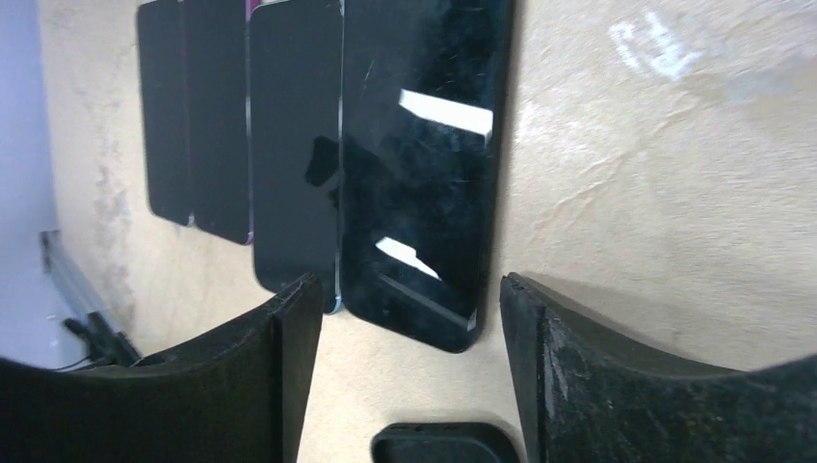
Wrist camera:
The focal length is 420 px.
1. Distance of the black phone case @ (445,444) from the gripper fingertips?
8.0cm
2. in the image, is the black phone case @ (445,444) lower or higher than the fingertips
lower
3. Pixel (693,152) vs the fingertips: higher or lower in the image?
higher
